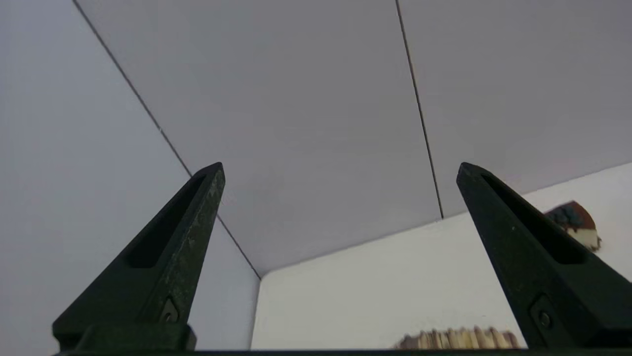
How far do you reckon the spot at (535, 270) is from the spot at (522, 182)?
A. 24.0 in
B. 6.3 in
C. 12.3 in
A.
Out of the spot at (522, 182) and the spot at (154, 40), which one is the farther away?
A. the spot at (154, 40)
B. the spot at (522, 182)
B.
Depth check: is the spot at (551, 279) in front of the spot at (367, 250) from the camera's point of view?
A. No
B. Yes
B.
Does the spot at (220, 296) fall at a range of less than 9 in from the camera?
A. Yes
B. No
B.
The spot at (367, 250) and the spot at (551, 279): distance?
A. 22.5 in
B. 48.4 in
A.
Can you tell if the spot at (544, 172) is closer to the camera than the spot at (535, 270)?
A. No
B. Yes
A.
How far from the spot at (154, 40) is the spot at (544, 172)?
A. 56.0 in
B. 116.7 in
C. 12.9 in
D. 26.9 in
D.
